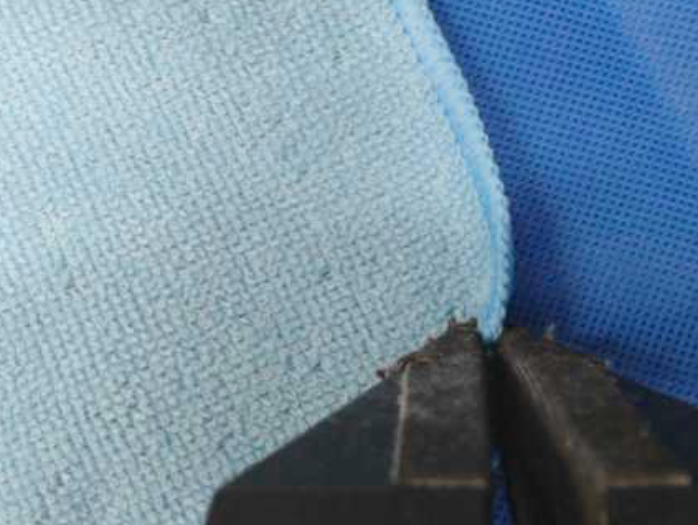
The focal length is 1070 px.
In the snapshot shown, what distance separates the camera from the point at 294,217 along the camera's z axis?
0.165m

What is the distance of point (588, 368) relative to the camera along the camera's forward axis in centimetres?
12.6

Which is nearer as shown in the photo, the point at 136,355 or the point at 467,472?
the point at 467,472

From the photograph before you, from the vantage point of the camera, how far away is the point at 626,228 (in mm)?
163

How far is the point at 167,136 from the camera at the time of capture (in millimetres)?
169

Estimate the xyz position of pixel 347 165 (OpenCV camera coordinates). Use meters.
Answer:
(0.000, -0.015, 0.166)

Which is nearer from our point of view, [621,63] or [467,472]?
[467,472]

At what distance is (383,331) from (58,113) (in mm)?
61

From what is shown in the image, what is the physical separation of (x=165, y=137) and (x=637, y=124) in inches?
2.88

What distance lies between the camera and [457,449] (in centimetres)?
9.8

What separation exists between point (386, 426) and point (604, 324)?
6.8 cm

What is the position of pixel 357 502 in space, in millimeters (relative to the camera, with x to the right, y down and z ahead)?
(1, 19, 83)

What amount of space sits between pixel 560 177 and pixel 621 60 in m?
0.021

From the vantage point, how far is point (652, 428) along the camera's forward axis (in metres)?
0.101

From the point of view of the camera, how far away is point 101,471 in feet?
0.521

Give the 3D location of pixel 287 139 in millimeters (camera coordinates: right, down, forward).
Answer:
(-9, -19, 168)

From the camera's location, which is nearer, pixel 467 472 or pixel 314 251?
pixel 467 472

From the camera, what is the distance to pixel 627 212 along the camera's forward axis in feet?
0.536

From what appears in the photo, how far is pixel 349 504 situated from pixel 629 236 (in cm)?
9.4

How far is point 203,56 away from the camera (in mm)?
171
